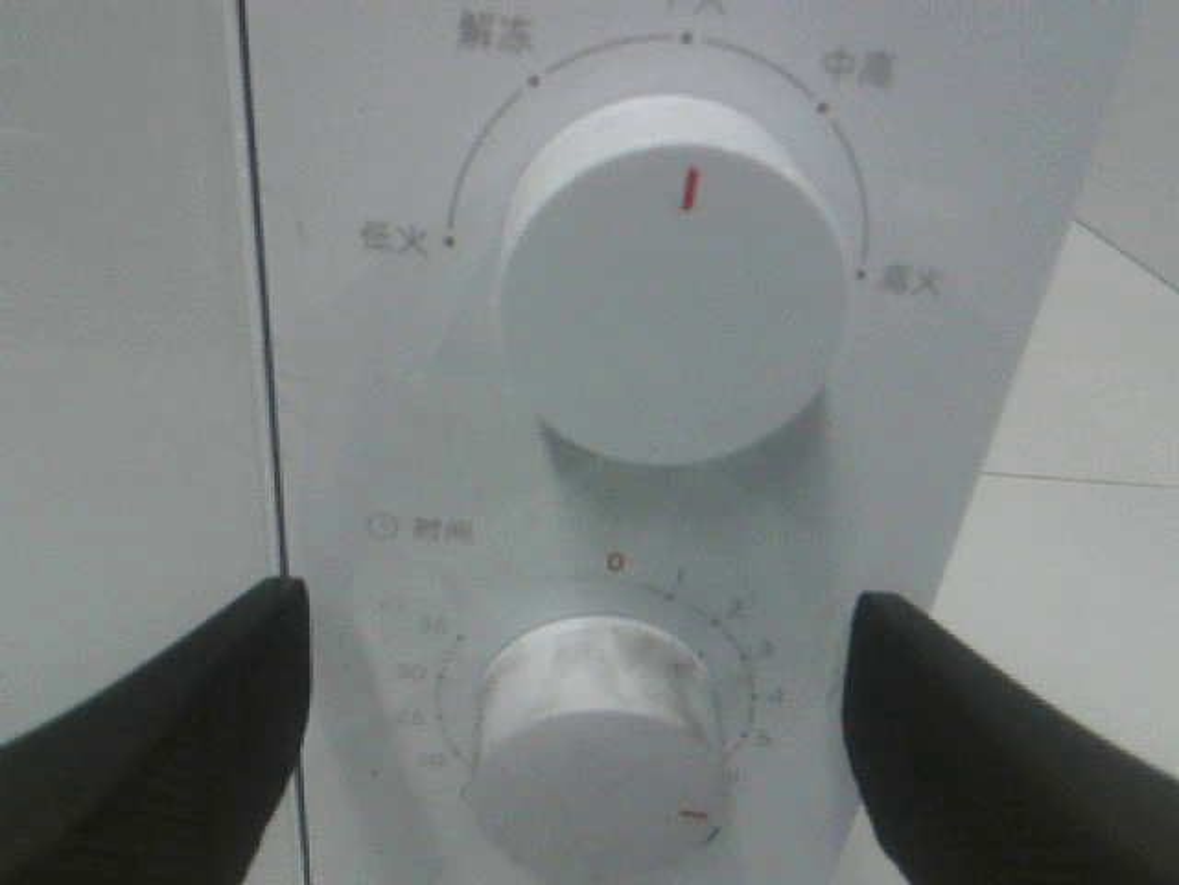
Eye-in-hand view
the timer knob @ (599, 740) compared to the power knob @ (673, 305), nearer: the power knob
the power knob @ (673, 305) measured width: 3.5 cm
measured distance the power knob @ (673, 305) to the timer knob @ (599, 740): 6.3 cm
